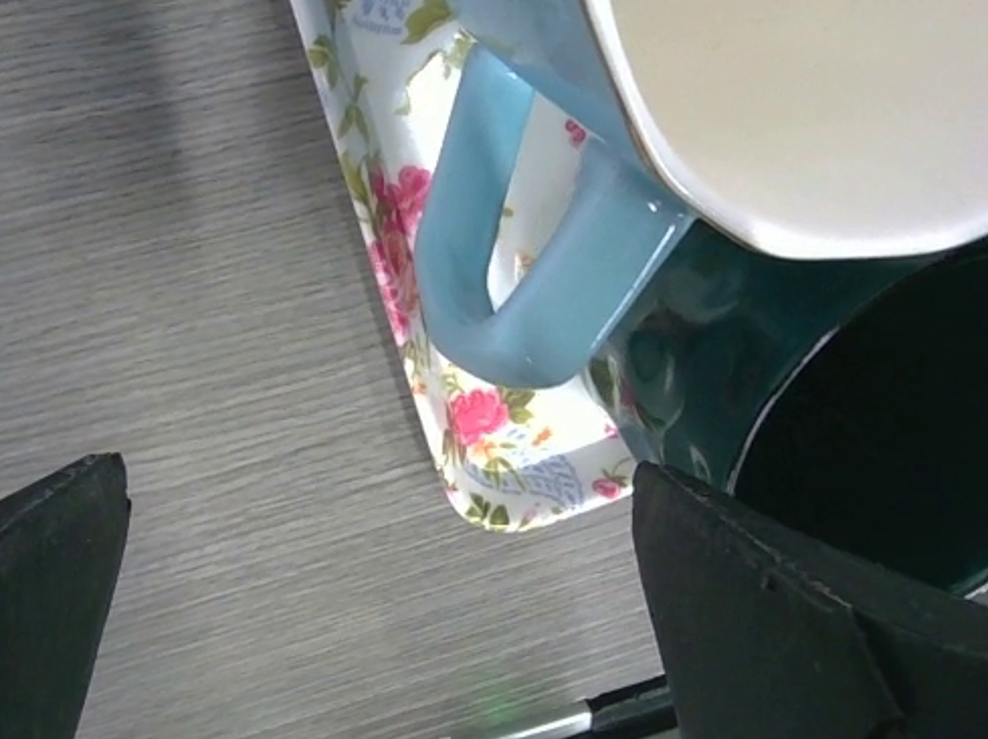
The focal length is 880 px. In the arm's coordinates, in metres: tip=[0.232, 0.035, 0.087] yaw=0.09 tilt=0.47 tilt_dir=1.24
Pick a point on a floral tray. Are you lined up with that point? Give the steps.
Floral tray: at (532, 459)
Where the gripper would land: (317, 306)
Error right in the picture ≈ 0.061 m
Error up in the picture ≈ -0.052 m
Picture right, in the arm's axes = (cos(yaw), sin(yaw)) = (cos(0.09), sin(0.09)) = (0.996, 0.090)
Picture up, in the arm's axes = (-sin(yaw), cos(yaw)) = (-0.090, 0.996)
Move = error right × picture right + error up × picture up = 0.061 × (0.996, 0.090) + (-0.052) × (-0.090, 0.996) = (0.065, -0.046) m
Target = tip + move = (0.232, 0.035) + (0.065, -0.046) = (0.297, -0.011) m
Length of the move = √(0.065² + (-0.046)²) = 0.080 m
Lined up (within 0.02 m)? 0.080 ≥ 0.02, so no
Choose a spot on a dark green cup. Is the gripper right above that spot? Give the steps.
Dark green cup: at (894, 394)
Where the gripper would land: (317, 306)
Error right in the picture ≈ 0.129 m
Error up in the picture ≈ -0.013 m
Picture right, in the arm's axes = (cos(yaw), sin(yaw)) = (cos(0.09), sin(0.09)) = (0.996, 0.090)
Picture up, in the arm's axes = (-sin(yaw), cos(yaw)) = (-0.090, 0.996)
Move = error right × picture right + error up × picture up = 0.129 × (0.996, 0.090) + (-0.013) × (-0.090, 0.996) = (0.130, -0.001) m
Target = tip + move = (0.232, 0.035) + (0.130, -0.001) = (0.362, 0.034) m
Length of the move = √(0.130² + (-0.001)²) = 0.130 m
Lined up (within 0.02 m)? 0.130 ≥ 0.02, so no
